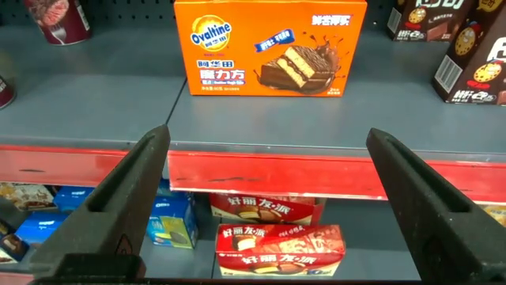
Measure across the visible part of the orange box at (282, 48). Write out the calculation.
Actual span ≈ 17.2 cm
Edge pixels: (182, 48), (355, 48)
Span in the image = 355 - 182 = 173 px
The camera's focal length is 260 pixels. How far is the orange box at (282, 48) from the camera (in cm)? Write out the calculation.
Distance from the camera = focal length × actual span / span in the image = 260 × 17.2 / 173 = 25.8 cm
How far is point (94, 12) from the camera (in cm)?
45.8
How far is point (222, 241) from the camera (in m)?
0.485
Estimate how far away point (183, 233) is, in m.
0.533
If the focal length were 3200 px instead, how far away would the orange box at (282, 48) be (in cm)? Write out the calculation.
Distance from the camera = focal length × actual span / span in the image = 3200 × 17.2 / 173 = 318.2 cm
